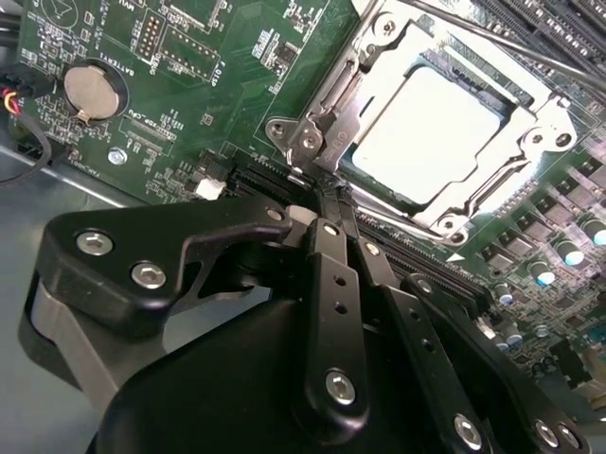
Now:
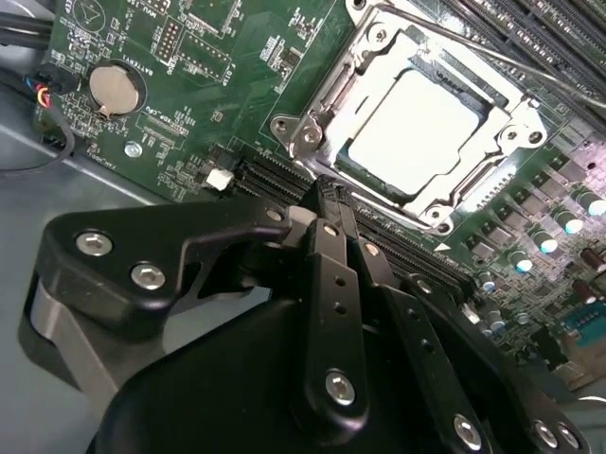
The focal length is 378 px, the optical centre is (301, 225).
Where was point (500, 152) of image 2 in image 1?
[523, 157]
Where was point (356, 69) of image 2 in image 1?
[360, 66]
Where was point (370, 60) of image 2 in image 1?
[376, 55]
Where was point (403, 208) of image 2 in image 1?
[413, 218]
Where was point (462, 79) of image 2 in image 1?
[481, 76]
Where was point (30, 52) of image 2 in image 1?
[2, 51]
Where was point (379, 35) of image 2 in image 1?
[386, 27]
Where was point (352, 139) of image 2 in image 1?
[357, 144]
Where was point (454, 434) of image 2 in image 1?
on the gripper
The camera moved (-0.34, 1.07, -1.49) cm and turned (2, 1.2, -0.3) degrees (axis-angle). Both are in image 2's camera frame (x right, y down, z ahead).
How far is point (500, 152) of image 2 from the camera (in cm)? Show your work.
Same point in image 1: (523, 157)
Lens distortion: small
Corrected for the turn = (523, 157) rotated by (-2, -1.2, 0.3) degrees = (512, 172)
Disparity in y = 172 - 152 = 20 px
Pixels from centre = 172 - 225 = -53 px
Depth = (focal length * move down - pixels from centre * move ahead) / disparity = (378 * 1.07 - (-53) * (-1.49)) / 20 = (404.46 - 78.97) / 20 = 325.49 / 20 = 16.3 cm
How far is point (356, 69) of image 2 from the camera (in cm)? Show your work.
Same point in image 1: (360, 66)
Lens distortion: small
Corrected for the turn = (360, 66) rotated by (-2, -1.2, 0.3) degrees = (352, 82)
Disparity in y = 82 - 69 = 13 px
Pixels from centre = 82 - 225 = -143 px
Depth = (focal length * move down - pixels from centre * move ahead) / disparity = (378 * 1.07 - (-143) * (-1.49)) / 13 = (404.46 - 213.07) / 13 = 191.39 / 13 = 14.7 cm
